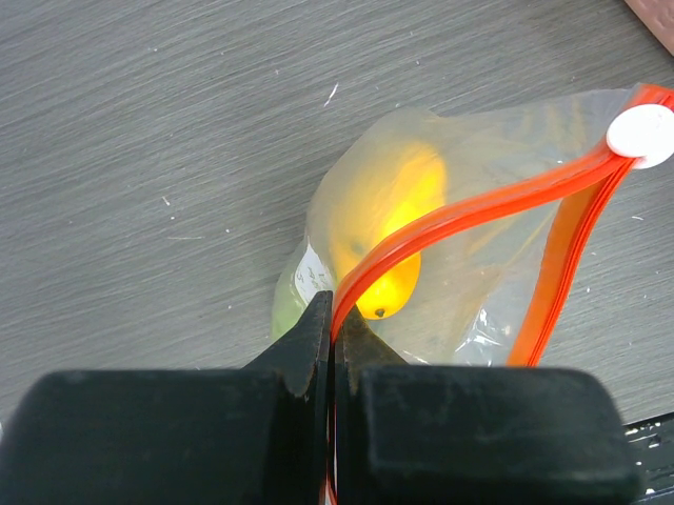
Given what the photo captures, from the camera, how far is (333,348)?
0.099 metres

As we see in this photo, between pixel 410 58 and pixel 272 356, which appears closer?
pixel 272 356

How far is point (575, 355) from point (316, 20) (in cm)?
39.0

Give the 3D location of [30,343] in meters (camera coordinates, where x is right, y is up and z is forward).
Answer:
(-0.311, -0.090, 0.414)

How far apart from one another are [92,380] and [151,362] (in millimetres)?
416

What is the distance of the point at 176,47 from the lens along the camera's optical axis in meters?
0.391

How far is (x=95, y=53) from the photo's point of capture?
15.66 inches

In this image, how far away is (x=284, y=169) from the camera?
0.388m

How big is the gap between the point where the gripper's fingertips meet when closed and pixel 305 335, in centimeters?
4.6

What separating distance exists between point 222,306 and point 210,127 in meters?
0.171

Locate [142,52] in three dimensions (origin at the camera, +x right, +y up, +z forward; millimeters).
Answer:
(-187, 196, 394)

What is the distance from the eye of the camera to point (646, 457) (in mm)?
371

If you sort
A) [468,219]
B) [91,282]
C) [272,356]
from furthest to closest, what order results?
1. [91,282]
2. [468,219]
3. [272,356]

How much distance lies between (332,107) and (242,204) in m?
0.123

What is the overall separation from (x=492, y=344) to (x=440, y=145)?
0.186 metres

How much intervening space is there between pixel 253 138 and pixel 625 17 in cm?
34.9

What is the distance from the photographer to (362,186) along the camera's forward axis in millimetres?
366

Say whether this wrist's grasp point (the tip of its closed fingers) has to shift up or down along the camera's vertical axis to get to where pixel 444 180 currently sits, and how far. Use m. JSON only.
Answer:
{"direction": "up", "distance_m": 0.082}

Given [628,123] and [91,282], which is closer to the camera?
[628,123]

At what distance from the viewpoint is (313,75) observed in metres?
0.383

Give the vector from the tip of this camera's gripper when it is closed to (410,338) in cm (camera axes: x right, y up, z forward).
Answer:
(6.9, -5.9, 22.7)

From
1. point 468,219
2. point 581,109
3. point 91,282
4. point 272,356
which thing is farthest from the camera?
point 91,282

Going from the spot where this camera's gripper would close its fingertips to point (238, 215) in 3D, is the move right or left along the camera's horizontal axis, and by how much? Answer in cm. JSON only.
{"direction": "left", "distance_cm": 9.1}

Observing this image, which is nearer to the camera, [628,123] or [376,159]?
[628,123]

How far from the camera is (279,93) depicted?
386 mm

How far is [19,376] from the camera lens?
416 mm

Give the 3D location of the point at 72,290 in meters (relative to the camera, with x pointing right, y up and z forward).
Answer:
(-0.265, -0.036, 0.409)
